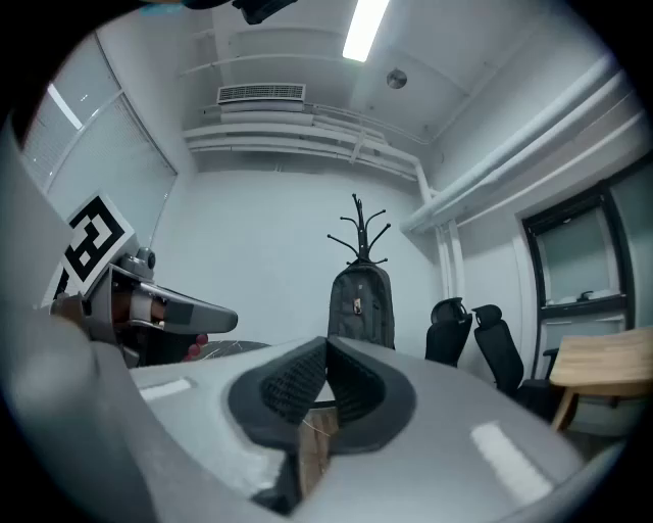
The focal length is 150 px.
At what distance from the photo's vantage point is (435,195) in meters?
1.40

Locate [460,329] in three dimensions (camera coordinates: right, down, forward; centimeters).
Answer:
(92.6, 48.6, 82.3)

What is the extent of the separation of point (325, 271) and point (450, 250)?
4.541 feet

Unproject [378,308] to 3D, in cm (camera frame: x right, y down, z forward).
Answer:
(22.5, 22.1, 65.7)

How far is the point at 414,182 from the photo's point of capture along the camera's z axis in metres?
2.03

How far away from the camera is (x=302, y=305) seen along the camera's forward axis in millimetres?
1394

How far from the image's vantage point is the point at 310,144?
142.3cm

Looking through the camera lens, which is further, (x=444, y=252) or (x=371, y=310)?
(x=444, y=252)

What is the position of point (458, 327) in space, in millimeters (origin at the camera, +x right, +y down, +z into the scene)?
(897, 463, 819)

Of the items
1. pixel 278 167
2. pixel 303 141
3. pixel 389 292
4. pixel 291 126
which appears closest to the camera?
pixel 389 292

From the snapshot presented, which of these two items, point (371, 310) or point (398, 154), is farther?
point (398, 154)

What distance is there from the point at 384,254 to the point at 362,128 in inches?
58.30

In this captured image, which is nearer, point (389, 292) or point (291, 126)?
point (389, 292)

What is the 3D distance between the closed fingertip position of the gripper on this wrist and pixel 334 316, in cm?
65.9

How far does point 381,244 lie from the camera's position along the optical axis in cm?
170.4

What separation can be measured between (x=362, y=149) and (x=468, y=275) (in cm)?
181.4

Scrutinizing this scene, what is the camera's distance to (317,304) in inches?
55.94

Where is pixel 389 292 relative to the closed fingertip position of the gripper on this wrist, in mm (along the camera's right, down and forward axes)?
(270, 88, 521)

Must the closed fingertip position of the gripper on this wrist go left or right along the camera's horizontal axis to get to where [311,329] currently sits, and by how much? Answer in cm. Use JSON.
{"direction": "left", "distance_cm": 14.6}

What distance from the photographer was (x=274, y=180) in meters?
1.62

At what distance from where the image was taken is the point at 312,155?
1790mm

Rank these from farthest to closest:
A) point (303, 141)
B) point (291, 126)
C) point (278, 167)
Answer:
point (278, 167) > point (303, 141) > point (291, 126)

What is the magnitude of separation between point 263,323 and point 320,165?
1.91 meters

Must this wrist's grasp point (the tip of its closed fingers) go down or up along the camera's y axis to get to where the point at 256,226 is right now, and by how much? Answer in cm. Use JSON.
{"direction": "up", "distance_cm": 39.7}

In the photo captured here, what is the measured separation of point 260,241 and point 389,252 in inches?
55.16

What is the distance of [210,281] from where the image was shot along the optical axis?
4.183 ft

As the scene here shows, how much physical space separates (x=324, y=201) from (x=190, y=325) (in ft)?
5.69
